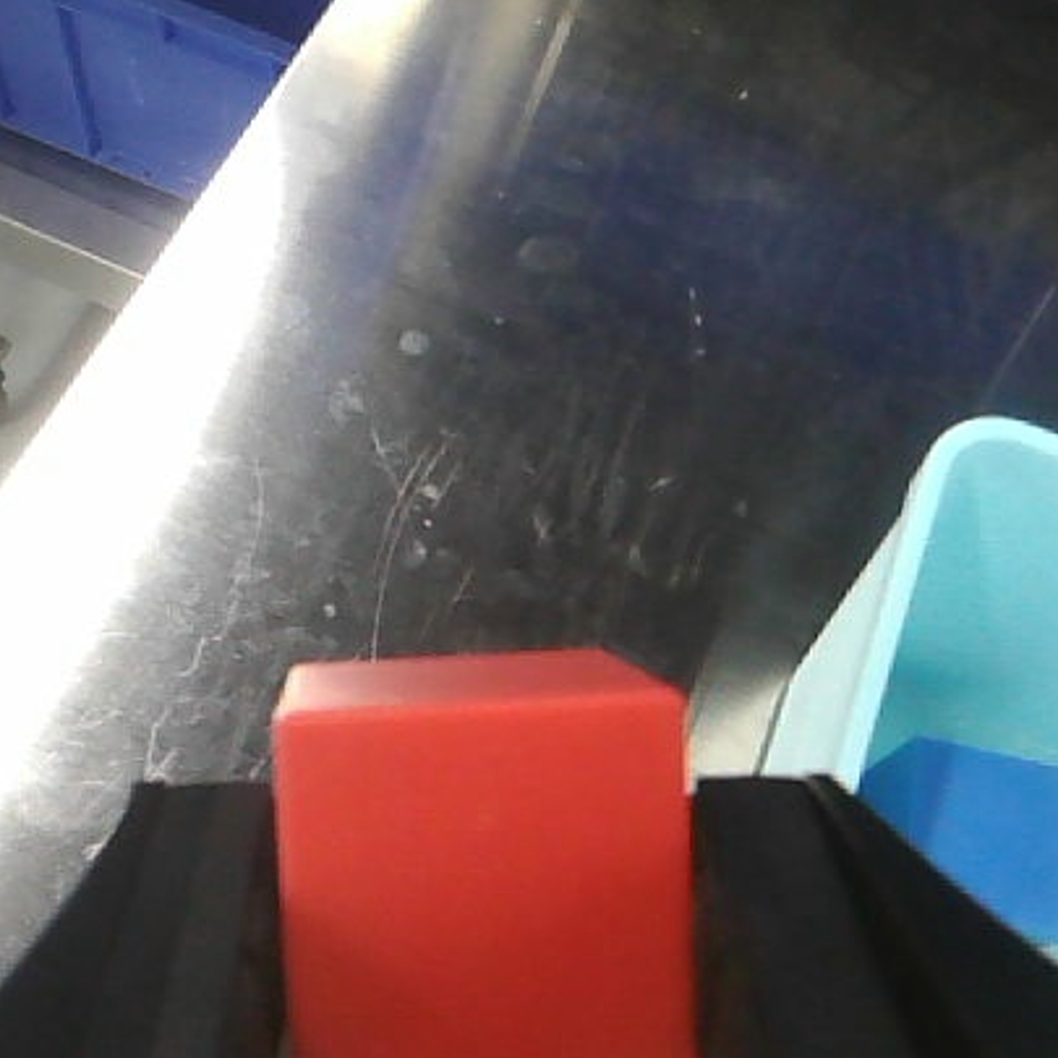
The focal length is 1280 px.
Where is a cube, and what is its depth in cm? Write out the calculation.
Position in the image: (484, 899)
Edge pixels: (282, 901), (691, 876)
Apparent size = sqrt((691 - 282)**2 + (901 - 876)**2) = 410 px
Actual size ~ 3.3 cm
Depth = focal length * actual size / apparent size = 1280 * 3.3 / 410 = 10.3 cm
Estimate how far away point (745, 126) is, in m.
0.359
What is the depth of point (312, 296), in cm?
32.7
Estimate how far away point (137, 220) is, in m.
0.784
